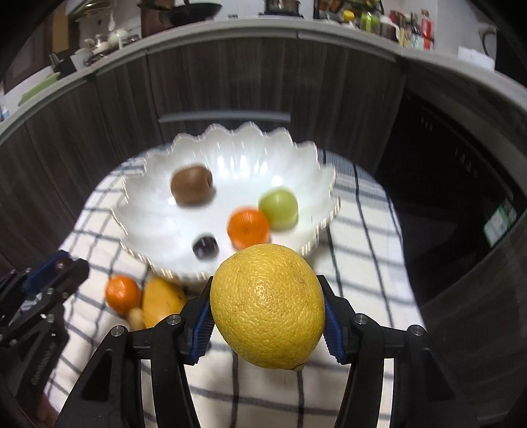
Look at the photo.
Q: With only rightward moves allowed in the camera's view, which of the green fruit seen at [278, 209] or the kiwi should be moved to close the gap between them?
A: the kiwi
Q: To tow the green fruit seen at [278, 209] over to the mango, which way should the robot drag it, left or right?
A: left
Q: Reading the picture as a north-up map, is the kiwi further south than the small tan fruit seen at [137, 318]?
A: no
